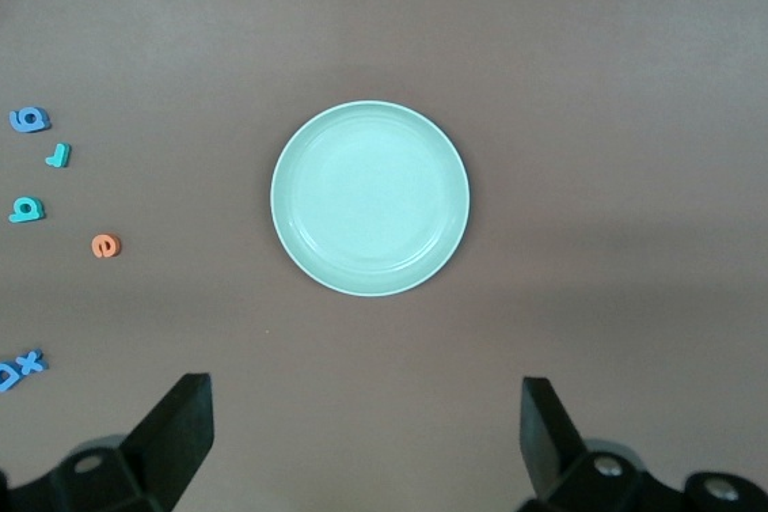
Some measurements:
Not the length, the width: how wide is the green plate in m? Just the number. 0.198
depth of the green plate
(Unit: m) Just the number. 0.545
